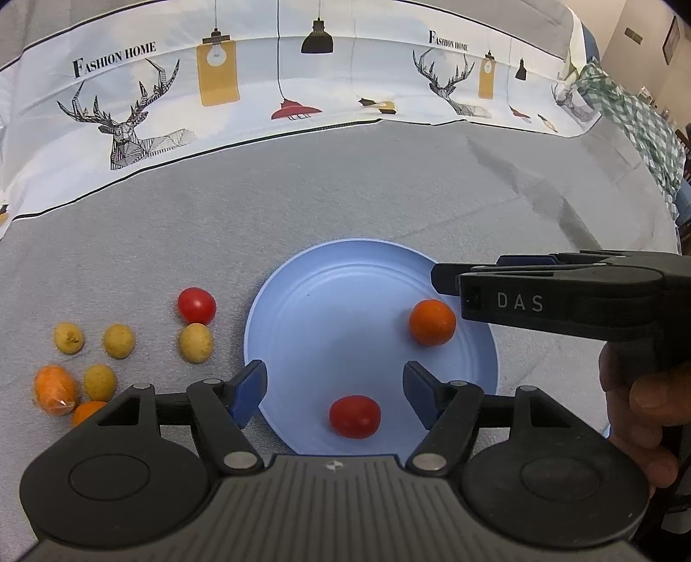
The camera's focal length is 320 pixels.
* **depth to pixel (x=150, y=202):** 11.4 in
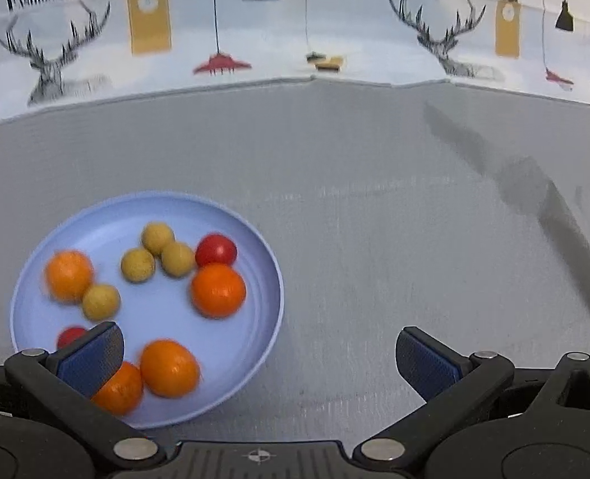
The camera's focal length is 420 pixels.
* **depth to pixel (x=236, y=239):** 12.6 in
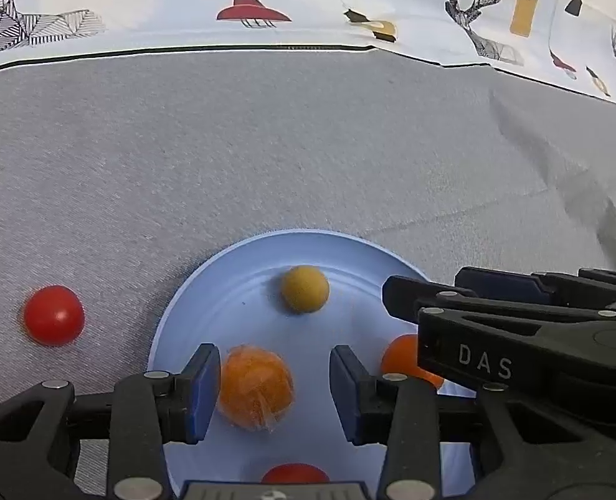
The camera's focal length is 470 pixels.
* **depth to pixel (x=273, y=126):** 13.5 in
